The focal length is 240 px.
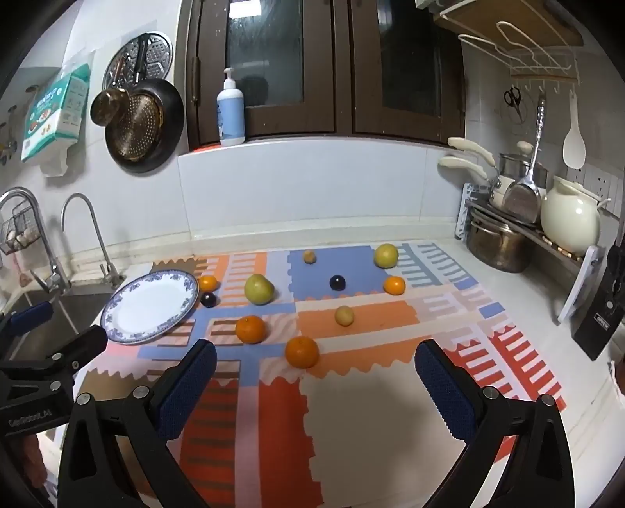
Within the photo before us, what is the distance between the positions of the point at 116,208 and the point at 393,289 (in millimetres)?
683

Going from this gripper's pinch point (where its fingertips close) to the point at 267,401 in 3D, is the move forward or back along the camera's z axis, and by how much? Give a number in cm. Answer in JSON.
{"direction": "forward", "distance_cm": 10.6}

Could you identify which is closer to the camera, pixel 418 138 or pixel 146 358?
pixel 146 358

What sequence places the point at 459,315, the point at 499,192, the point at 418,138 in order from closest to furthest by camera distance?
the point at 459,315
the point at 499,192
the point at 418,138

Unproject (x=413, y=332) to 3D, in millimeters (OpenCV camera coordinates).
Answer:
(141, 92, 320)

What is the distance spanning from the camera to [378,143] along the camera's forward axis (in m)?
0.482

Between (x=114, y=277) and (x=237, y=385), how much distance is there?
471mm

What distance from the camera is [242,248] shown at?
55.5 centimetres

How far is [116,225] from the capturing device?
476 mm

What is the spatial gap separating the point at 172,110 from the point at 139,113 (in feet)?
0.267

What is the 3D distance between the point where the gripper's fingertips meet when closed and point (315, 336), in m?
0.202

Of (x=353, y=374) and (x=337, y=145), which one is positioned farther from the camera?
(x=337, y=145)

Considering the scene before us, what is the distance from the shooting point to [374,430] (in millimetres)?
201

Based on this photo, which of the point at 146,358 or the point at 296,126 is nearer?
the point at 146,358

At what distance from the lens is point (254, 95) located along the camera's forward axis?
0.452 meters

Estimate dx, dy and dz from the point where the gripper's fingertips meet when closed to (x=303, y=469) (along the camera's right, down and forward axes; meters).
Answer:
(-0.013, 0.150, 0.037)

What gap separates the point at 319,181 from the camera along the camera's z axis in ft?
1.687

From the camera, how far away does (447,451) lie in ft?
0.538

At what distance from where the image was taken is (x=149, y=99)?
31.0 centimetres

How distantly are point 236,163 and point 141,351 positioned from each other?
0.410 m

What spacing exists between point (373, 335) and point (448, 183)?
480mm

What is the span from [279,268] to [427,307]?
0.961ft

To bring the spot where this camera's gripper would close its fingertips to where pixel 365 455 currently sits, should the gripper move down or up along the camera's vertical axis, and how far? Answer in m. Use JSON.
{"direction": "down", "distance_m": 0.142}

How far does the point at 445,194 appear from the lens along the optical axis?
1.849 ft

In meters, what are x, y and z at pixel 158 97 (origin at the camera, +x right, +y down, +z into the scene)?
(-0.321, -0.348, 0.315)

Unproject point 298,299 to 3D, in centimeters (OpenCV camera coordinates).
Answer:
(-2.9, 5.1, 39.8)

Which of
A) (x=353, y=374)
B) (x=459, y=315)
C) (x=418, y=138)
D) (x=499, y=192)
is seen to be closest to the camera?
(x=353, y=374)
